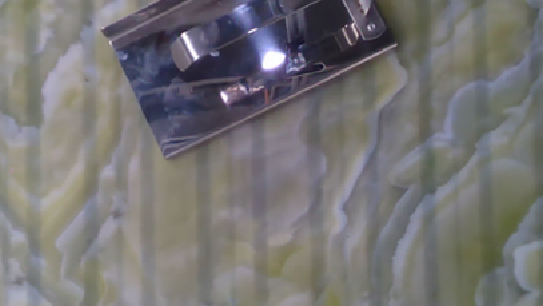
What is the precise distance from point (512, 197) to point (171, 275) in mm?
246

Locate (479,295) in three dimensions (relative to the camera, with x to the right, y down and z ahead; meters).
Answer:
(0.145, 0.100, 0.425)

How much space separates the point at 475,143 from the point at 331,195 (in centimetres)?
10.8

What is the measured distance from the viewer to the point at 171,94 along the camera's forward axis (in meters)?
0.42

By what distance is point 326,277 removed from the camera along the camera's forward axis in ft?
1.39

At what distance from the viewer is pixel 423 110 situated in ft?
1.41

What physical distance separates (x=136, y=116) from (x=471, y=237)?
0.822 ft

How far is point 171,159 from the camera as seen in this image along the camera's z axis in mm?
425

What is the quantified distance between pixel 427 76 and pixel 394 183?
80 mm

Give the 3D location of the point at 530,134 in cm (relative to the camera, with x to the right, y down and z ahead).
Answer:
(18.3, -1.3, 43.1)

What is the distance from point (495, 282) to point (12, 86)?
1.203 ft

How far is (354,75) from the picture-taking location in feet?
1.41

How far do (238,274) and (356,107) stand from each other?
0.14m

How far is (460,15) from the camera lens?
0.43 m

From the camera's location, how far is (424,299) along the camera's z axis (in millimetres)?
424

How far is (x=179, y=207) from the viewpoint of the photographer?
1.389 feet

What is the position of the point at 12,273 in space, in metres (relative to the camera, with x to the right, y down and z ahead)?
(-0.181, 0.084, 0.419)

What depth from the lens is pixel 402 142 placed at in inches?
16.86
